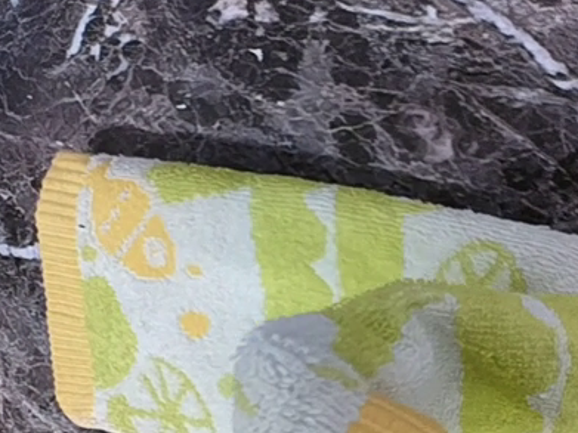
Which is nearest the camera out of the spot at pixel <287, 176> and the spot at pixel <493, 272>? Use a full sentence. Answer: In the comparison between the spot at pixel <287, 176> and the spot at pixel <493, 272>, the closer to the camera is the spot at pixel <493, 272>.
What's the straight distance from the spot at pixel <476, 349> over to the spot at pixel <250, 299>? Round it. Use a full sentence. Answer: From the spot at pixel <476, 349> to the spot at pixel <250, 299> it is 8 centimeters.
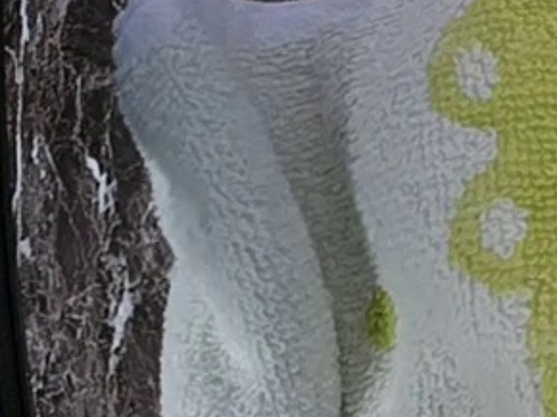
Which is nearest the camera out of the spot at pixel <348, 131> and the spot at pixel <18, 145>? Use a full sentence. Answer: In the comparison between the spot at pixel <348, 131> and the spot at pixel <18, 145>, the closer to the camera is the spot at pixel <348, 131>.
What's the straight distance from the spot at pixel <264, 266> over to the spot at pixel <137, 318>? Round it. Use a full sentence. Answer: From the spot at pixel <264, 266> to the spot at pixel <137, 318> it is 10 centimeters.
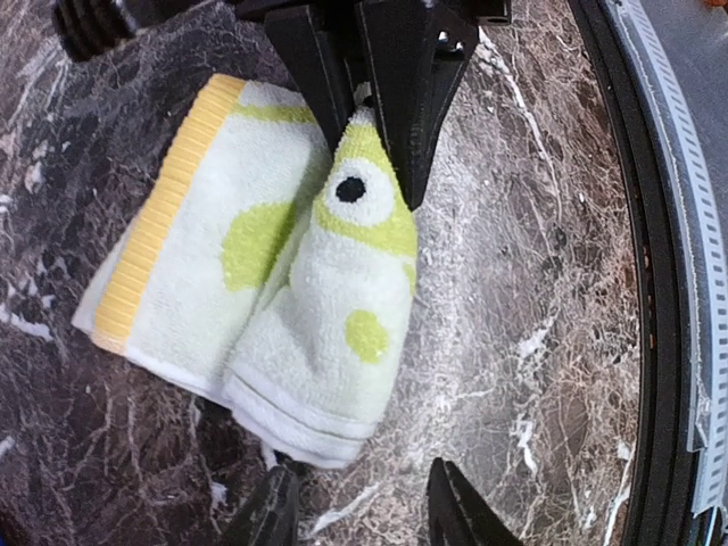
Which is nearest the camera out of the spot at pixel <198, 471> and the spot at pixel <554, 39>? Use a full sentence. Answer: In the comparison between the spot at pixel <198, 471> and the spot at pixel <554, 39>, the closer to the camera is the spot at pixel <198, 471>.
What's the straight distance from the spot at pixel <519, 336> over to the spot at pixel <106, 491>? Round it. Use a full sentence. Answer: From the spot at pixel <519, 336> to the spot at pixel <106, 491> it is 19 centimeters.
